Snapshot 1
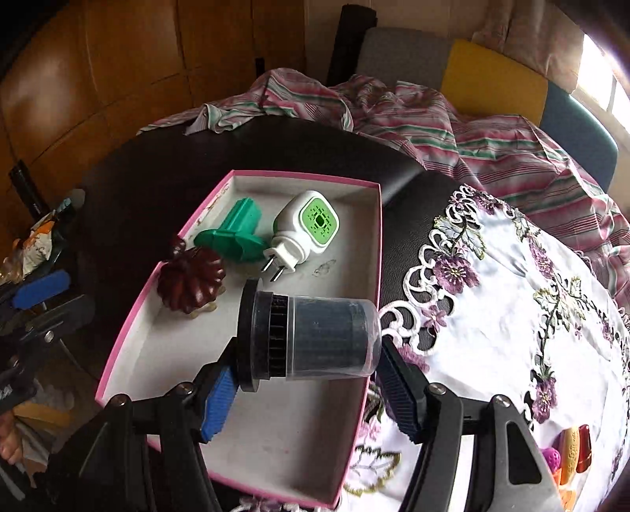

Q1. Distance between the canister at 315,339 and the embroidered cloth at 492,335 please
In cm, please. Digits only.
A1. 20.1

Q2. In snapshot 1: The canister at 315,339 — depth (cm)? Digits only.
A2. 9.9

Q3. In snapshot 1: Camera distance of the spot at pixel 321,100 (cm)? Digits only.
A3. 52.3

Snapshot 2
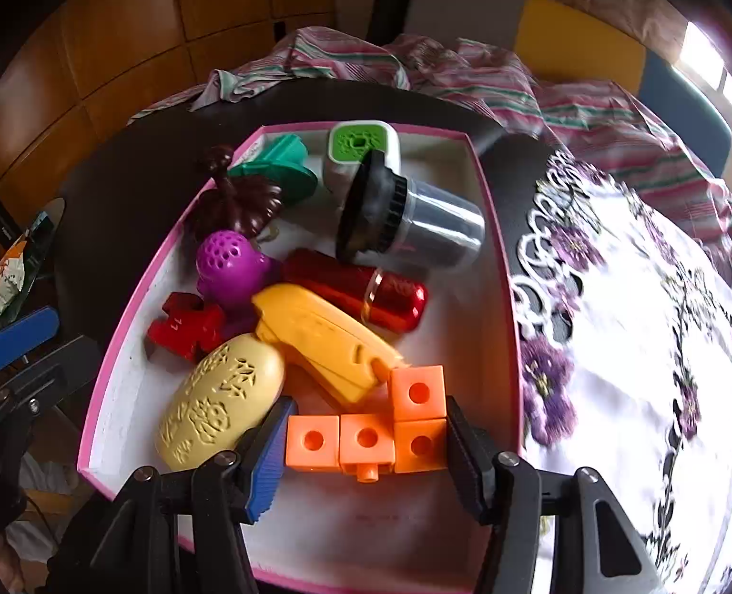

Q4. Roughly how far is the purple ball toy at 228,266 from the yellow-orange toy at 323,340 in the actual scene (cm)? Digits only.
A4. 5.6

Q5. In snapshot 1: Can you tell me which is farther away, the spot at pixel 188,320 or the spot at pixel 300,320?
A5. spot at pixel 188,320

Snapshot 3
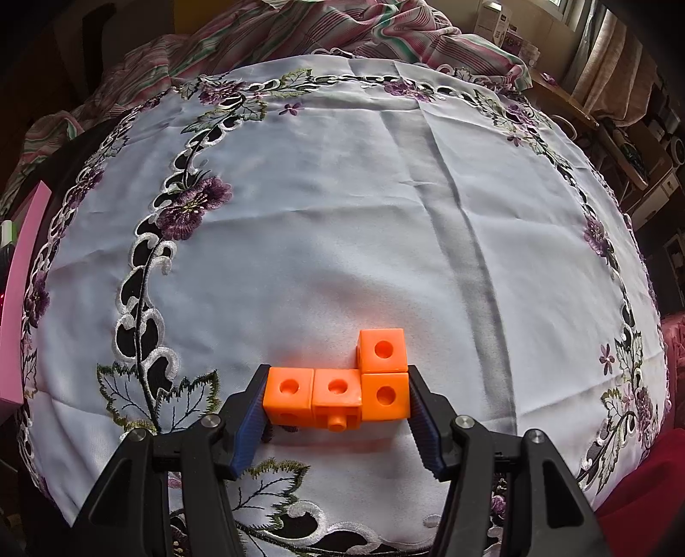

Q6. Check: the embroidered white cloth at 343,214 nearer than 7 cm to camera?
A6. no

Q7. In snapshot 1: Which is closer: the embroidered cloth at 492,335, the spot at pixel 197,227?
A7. embroidered cloth at 492,335

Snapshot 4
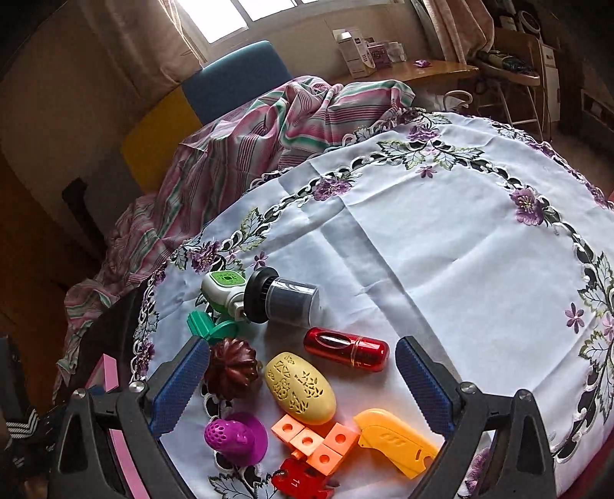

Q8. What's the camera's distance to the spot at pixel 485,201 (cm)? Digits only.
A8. 21.1

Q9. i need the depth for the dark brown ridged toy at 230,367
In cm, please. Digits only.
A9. 19.5

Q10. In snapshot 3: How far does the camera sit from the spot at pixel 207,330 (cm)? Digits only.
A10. 13.0

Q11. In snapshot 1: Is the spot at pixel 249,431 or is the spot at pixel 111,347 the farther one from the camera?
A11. spot at pixel 111,347

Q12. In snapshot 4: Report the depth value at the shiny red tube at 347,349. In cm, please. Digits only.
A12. 17.4

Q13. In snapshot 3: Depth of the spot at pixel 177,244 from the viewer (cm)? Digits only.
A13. 15.0

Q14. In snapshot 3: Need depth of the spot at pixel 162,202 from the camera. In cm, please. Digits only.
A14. 16.4

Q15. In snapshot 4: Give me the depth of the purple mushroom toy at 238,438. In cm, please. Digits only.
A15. 15.5

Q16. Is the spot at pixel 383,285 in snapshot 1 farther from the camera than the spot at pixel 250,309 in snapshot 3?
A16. yes

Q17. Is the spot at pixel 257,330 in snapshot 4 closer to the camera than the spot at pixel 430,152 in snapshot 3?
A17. no

